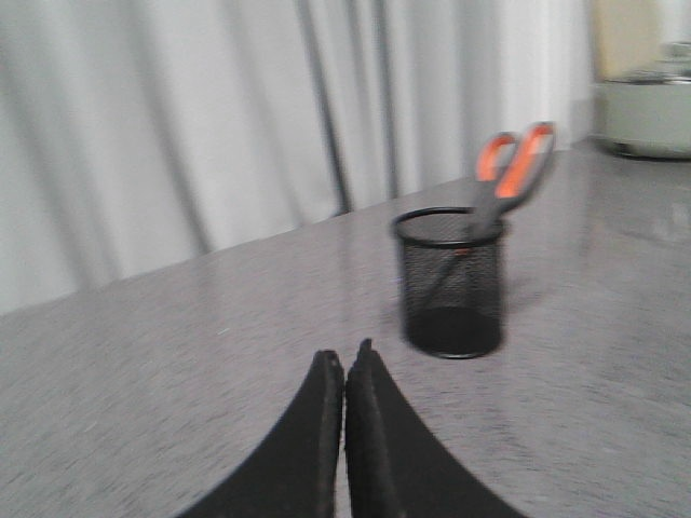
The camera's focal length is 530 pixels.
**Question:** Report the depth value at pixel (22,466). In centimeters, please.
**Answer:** 32.6 centimeters.

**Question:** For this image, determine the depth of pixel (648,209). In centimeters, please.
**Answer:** 70.3 centimeters.

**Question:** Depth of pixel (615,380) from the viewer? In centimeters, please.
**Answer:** 37.2 centimeters.

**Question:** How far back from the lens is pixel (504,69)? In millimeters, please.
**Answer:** 952 millimeters.

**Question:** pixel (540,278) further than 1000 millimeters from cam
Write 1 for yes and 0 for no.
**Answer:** 0

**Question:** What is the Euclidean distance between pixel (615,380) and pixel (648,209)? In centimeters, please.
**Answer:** 41.4 centimeters.

